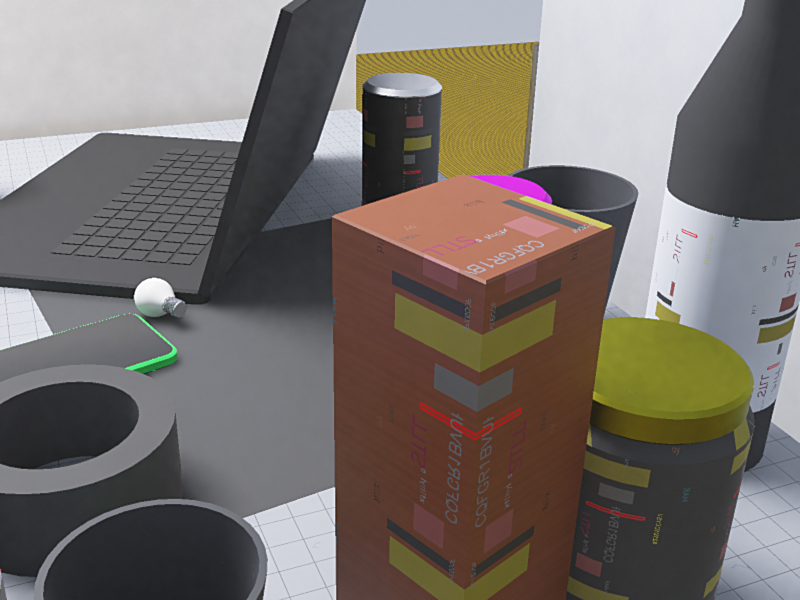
| straight-line distance the jar located at (660, 463) to the bulb located at (158, 299) (centimetres) | 40 |
| viewer distance to the can located at (399, 134) (centimetres) | 78 |
| camera range to the bulb located at (158, 299) (centimetres) | 65 |
| more remote of pixel (26, 417) and pixel (562, 446) | pixel (26, 417) |
| the jar located at (660, 463) distance to camera (centimetres) | 36 |
| real distance pixel (18, 501) to pixel (126, 225) (centimetres) | 40 |
| pixel (34, 355) distance from lens (centimetres) | 60 |
| farther from lens, pixel (350, 443) or pixel (50, 285) | pixel (50, 285) |
